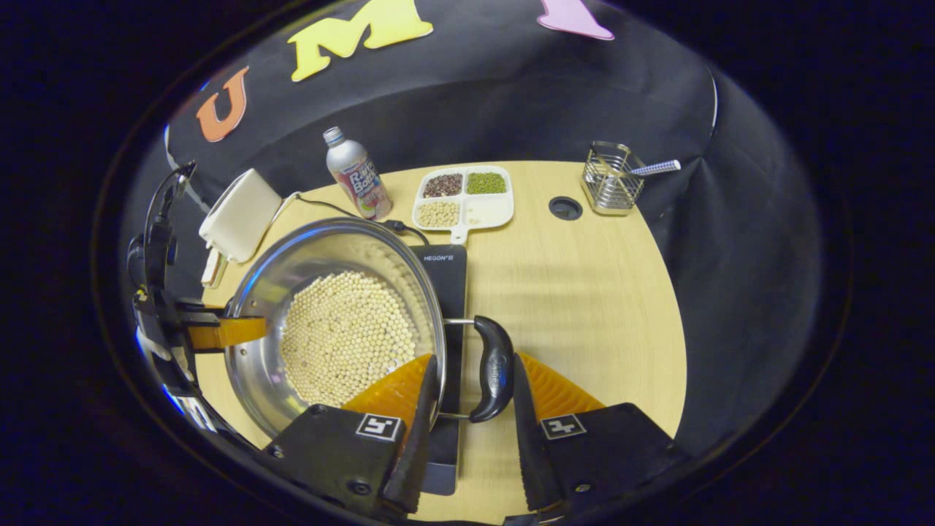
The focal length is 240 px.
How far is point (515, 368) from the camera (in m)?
0.130
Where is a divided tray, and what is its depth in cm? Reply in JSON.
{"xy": [462, 199], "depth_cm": 35.6}
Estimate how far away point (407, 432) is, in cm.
6.9
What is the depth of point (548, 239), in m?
0.308
